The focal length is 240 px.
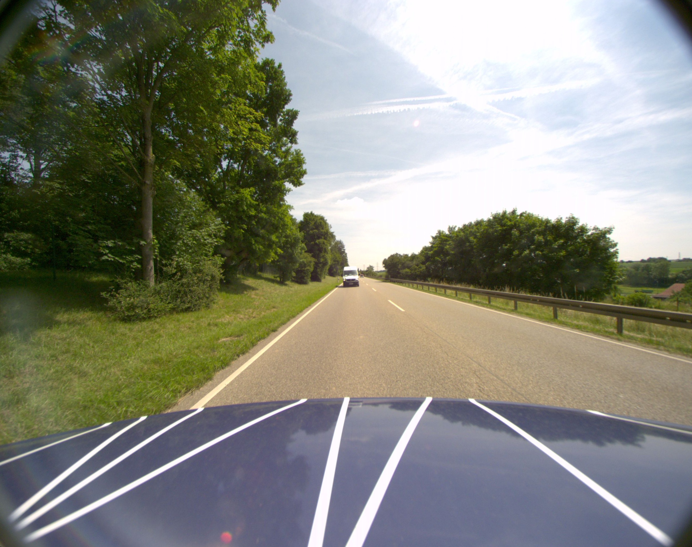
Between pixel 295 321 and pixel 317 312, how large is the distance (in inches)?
81.3

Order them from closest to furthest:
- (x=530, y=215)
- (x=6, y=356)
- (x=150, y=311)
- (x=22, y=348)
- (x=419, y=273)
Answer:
(x=6, y=356)
(x=22, y=348)
(x=150, y=311)
(x=530, y=215)
(x=419, y=273)

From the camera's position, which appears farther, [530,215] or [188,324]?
[530,215]

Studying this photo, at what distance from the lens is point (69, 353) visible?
18.5 ft

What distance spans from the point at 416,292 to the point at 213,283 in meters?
16.4

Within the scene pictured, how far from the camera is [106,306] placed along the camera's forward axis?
8889 mm

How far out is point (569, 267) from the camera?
1922cm

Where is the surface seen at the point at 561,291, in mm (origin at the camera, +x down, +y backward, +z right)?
(1285, -19964, 17616)

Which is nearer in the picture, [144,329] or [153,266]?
[144,329]

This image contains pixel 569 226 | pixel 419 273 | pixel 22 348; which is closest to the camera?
pixel 22 348

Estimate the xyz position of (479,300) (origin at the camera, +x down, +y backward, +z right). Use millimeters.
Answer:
(1578, -15765, 8563)

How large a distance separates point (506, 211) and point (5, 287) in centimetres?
3474

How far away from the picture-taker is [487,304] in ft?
43.6

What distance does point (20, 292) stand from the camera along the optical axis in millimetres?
8160

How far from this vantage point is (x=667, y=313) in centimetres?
2667

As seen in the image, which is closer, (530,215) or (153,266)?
(153,266)

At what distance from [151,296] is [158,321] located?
3.37 feet

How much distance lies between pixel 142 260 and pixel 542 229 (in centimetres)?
3007

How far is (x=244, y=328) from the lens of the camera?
26.6ft

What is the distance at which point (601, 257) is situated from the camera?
18.3m

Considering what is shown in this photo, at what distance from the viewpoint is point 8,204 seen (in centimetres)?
1342

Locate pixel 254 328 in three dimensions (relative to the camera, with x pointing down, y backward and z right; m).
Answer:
(1.64, -7.70, -2.93)

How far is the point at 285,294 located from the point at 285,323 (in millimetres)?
12673
